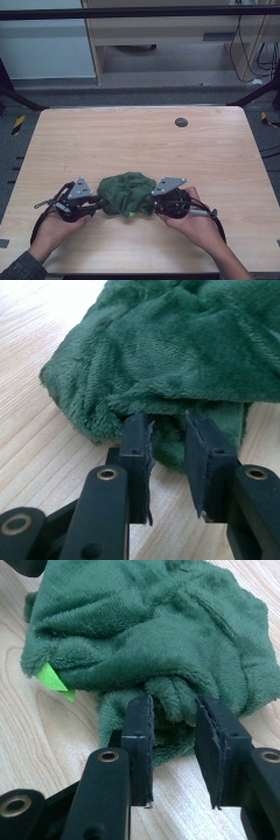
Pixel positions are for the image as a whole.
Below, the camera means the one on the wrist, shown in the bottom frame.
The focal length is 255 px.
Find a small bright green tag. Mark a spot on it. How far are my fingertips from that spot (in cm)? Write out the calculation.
Where the fingertips would meet: at (172, 714), depth ≈ 11.2 cm
Small bright green tag: at (52, 681), depth ≈ 12.5 cm
Ahead = object depth - fingertip depth = 12.5 - 11.2 = 1.3 cm
Right of the fingertips ≈ -5.8 cm
Down from the fingertips ≈ -1.5 cm
Total distance = √(ahead² + right² + down²) = √(1.3² + (-5.8)² + (-1.5)²) = 6.1 cm
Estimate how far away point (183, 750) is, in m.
0.112
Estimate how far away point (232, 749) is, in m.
0.071
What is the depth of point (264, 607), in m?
0.147
